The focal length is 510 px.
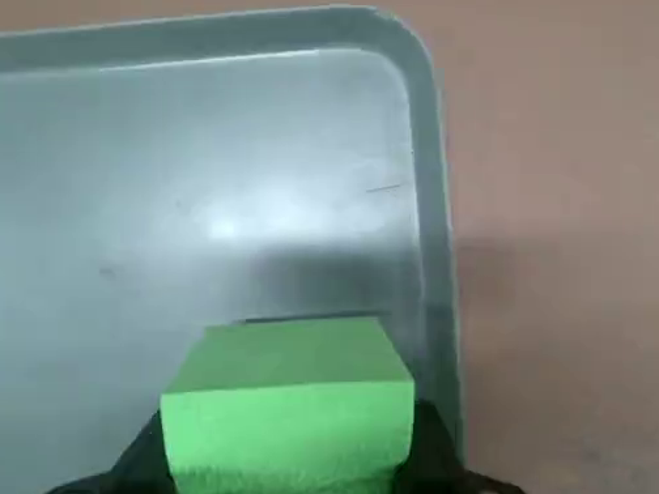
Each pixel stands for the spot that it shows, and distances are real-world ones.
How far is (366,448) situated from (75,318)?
0.491 feet

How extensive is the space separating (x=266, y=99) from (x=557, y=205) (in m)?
0.125

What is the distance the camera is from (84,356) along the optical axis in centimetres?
20.7

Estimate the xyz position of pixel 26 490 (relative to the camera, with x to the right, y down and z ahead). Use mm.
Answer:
(-127, 102, 208)

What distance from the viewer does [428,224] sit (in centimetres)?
20.3

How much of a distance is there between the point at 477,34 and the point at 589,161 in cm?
6.8

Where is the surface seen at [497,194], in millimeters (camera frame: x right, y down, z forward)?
(68, -21, 204)

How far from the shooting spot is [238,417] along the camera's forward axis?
0.107 metres

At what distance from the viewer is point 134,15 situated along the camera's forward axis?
0.207 meters

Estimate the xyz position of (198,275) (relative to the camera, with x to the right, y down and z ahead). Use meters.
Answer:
(-0.053, 0.012, 0.206)

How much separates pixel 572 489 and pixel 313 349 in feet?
0.484

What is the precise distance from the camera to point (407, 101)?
0.669 ft

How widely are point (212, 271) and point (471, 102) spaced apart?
12.5 cm

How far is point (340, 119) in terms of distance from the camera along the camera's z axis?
20.4 centimetres

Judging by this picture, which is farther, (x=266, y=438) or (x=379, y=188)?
(x=379, y=188)

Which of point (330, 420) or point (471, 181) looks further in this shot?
point (471, 181)

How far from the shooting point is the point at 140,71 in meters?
0.206

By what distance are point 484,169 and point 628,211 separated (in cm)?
6.1

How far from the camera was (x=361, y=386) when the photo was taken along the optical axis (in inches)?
4.26

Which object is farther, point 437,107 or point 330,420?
point 437,107

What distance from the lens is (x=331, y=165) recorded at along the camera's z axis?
20.5cm
